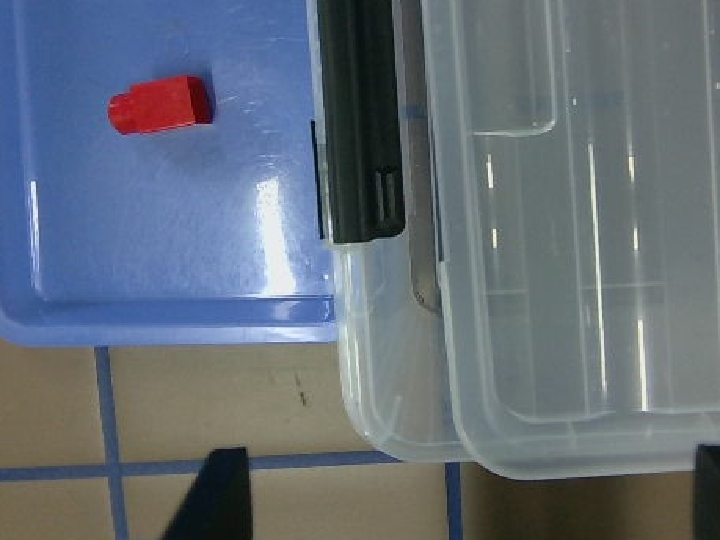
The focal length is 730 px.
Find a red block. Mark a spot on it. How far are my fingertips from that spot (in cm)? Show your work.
Where the fingertips would meet: at (475, 453), depth ≈ 16.0 cm
Red block: at (173, 102), depth ≈ 45.5 cm
Forward = object depth − fingertip depth = 45.5 − 16.0 = 29.5 cm
Right of the fingertips ≈ -16.8 cm
Down from the fingertips ≈ -11.3 cm
Total distance = √(forward² + right² + down²) = √(29.5² + (-16.8)² + (-11.3)²) = 35.8 cm
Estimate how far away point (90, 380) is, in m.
0.505
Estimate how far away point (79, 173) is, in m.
0.490
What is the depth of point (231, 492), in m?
0.130
